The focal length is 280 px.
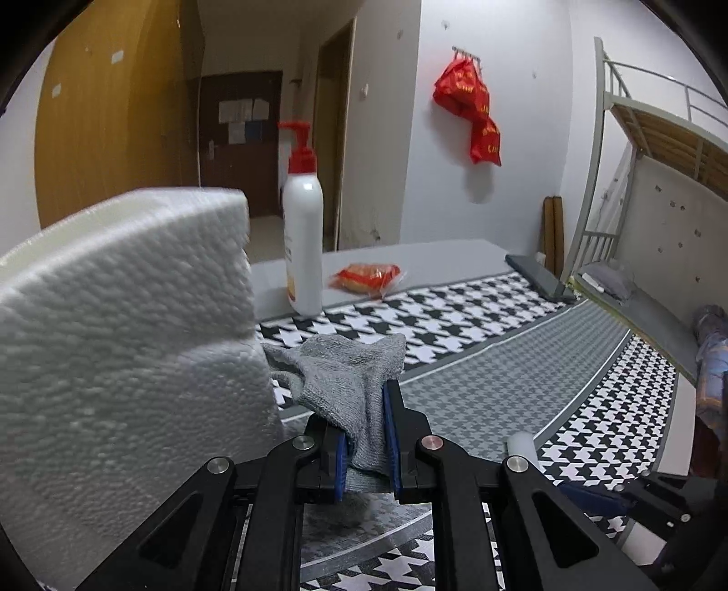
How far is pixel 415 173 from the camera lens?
1230 mm

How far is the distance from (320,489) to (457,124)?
1.580 metres

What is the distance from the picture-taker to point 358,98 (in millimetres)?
1419

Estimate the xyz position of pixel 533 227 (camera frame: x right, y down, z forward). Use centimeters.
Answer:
(133.4, -70.6, 186.8)

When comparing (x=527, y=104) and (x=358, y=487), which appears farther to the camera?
(x=527, y=104)

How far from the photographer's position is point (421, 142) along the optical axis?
114.4 centimetres

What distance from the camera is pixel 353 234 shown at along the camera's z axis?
6.297 ft

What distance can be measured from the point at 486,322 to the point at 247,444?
29.3 cm

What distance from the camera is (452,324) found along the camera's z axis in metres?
0.308

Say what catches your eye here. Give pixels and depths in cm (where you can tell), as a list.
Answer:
- white foam box (123, 328)
- grey sock (351, 387): 10.8 cm

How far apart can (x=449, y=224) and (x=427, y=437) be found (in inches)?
62.35

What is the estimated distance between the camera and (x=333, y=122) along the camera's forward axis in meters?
2.179

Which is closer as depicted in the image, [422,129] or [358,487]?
[358,487]

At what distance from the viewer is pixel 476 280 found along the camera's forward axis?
410mm

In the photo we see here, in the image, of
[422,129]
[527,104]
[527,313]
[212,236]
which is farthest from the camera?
[527,104]

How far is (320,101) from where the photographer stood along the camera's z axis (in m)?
2.022

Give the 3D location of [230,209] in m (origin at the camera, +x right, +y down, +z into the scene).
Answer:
(-0.036, -0.028, 0.063)

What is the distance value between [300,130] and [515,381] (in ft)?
1.020
